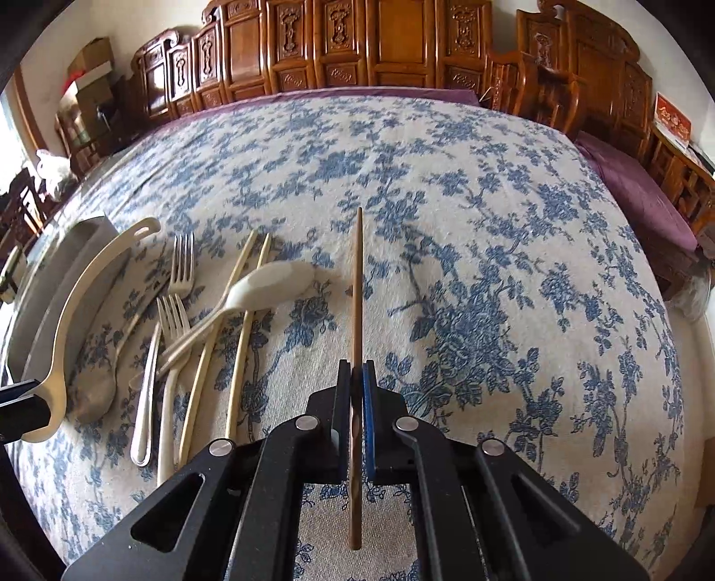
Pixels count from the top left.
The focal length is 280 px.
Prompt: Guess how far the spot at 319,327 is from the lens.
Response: About 15.9 cm.

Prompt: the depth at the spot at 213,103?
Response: Somewhere near 100.1 cm.

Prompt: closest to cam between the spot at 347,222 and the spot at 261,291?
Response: The spot at 261,291 is closer.

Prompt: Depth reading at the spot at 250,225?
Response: Somewhere near 21.6 cm.

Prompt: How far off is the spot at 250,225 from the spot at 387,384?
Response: ~17.0 cm

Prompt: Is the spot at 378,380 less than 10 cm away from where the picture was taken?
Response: No.

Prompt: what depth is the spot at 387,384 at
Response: Depth: 13.8 cm.

